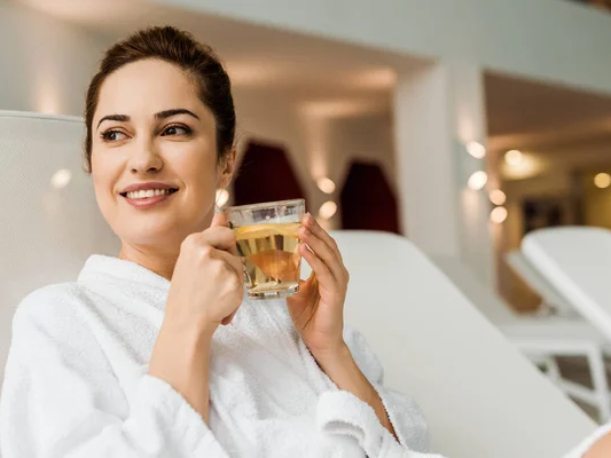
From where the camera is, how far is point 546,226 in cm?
1230

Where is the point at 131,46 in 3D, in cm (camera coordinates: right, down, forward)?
(-25, -26, 112)

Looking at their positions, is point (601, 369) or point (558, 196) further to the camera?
point (558, 196)

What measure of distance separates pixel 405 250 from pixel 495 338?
0.99 ft

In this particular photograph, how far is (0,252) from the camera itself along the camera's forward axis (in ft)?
3.72

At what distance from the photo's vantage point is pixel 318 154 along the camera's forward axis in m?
8.57

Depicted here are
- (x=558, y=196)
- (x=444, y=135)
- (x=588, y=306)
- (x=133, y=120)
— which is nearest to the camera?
(x=133, y=120)

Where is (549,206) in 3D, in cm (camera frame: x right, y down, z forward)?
(374, -34, 1230)

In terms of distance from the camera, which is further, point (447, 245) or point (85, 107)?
point (447, 245)

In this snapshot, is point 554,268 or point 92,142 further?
point 554,268

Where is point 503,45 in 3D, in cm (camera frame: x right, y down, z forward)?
(172, -159, 695)

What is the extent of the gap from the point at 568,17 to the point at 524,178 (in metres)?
4.92

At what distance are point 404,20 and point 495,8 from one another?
4.27ft

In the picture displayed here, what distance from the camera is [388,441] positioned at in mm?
1042

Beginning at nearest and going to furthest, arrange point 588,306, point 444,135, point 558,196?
point 588,306, point 444,135, point 558,196

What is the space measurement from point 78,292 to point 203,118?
289mm

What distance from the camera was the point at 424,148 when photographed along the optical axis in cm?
657

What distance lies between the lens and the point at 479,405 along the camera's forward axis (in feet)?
5.02

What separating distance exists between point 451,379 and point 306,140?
6935mm

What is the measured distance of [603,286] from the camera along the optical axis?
235 cm

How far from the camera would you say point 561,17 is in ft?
24.8

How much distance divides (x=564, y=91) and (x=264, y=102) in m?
3.01

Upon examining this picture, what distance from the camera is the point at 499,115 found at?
9.26 meters
